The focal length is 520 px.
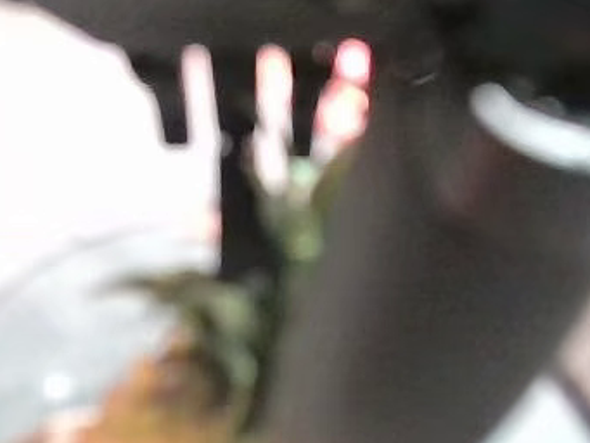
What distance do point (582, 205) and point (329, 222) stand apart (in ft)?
0.117

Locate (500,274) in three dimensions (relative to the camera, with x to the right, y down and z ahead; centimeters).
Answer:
(2.4, 0.6, 6.3)

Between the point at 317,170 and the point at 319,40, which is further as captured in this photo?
the point at 317,170

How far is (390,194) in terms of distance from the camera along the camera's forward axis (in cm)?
6.6

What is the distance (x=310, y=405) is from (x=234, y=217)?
5.7cm

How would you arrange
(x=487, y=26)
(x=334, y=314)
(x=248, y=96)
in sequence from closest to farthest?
(x=487, y=26) < (x=334, y=314) < (x=248, y=96)

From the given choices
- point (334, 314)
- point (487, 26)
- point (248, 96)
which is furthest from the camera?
point (248, 96)

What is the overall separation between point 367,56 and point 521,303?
0.036m

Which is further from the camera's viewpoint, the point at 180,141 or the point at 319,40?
the point at 180,141

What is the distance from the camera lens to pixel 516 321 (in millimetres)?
68

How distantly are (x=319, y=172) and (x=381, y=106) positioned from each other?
0.254 ft

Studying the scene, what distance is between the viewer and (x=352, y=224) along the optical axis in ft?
0.243

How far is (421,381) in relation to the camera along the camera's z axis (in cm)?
8.0

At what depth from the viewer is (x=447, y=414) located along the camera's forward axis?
3.29 inches

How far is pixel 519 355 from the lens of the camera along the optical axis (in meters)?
0.072

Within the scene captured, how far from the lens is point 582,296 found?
0.065 m

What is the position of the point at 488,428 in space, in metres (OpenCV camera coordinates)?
(0.031, 0.033, 0.086)

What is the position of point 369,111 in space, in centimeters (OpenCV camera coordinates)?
(1.0, -1.4, 6.7)

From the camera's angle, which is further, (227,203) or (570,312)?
(227,203)

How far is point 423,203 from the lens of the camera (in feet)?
0.204

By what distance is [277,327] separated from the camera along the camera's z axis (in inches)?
6.25

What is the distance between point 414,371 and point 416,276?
19 millimetres
